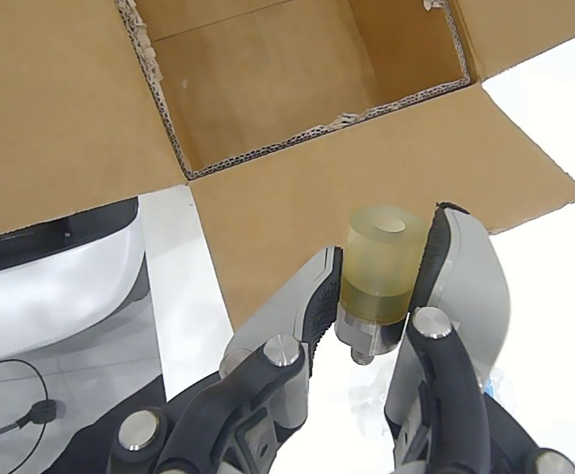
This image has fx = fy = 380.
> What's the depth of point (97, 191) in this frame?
23.7cm
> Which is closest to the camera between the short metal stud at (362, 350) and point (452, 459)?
Point (452, 459)
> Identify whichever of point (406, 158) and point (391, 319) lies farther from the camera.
Point (406, 158)
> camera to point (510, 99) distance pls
44.9cm
